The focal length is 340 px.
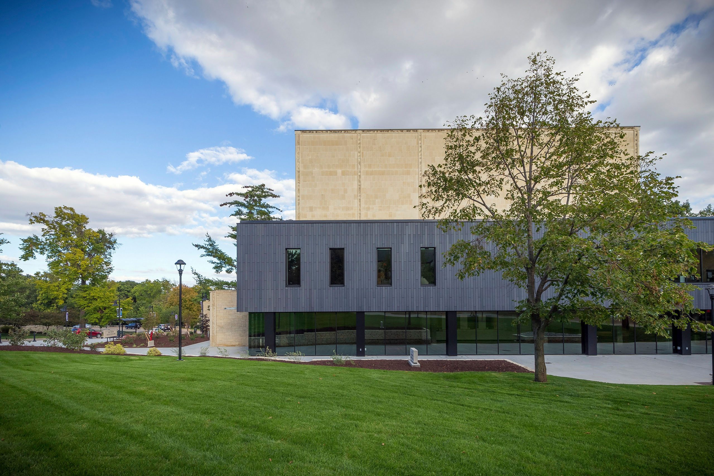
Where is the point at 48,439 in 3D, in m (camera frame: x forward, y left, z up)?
(5.70, 5.19, -3.40)

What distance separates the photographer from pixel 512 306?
779 inches

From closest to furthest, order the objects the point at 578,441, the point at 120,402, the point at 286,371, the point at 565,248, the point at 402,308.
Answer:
1. the point at 578,441
2. the point at 120,402
3. the point at 565,248
4. the point at 286,371
5. the point at 402,308

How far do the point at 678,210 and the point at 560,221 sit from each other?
3.00 metres

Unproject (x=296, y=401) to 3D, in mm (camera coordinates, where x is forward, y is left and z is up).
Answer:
(8828, 1582, -4256)

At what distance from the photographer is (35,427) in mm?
6227

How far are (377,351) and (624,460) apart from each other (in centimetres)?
1482

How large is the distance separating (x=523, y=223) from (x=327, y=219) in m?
16.0

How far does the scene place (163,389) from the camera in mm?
9188

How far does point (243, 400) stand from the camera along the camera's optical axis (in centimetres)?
856

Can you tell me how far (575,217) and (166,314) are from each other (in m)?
37.7

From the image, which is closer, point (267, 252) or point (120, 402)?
point (120, 402)

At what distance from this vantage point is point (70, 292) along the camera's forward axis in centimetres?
3491

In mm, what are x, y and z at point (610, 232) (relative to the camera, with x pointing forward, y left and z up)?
(10164, -7619, 176)

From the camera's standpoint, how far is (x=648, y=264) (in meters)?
9.09

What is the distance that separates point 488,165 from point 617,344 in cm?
1632

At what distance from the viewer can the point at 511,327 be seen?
67.2 ft

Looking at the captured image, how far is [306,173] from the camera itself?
26.1 metres

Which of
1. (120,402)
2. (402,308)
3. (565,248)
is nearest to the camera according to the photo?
(120,402)

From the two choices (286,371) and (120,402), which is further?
(286,371)

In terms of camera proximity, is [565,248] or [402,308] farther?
[402,308]

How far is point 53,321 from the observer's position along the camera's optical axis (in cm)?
3475

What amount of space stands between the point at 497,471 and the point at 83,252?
4188 cm
